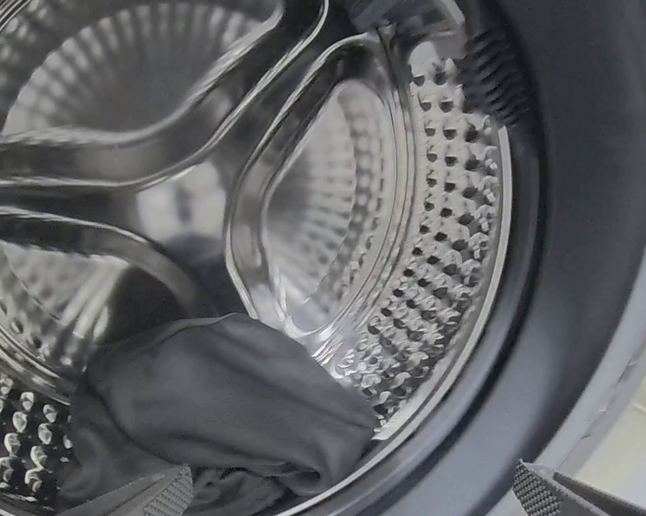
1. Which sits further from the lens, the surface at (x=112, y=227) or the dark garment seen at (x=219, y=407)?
the surface at (x=112, y=227)
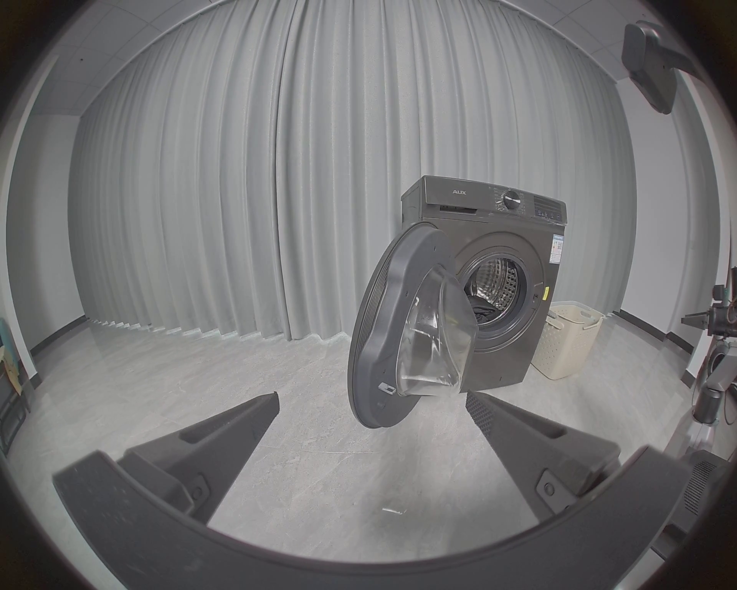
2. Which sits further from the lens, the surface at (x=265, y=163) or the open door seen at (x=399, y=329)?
the surface at (x=265, y=163)
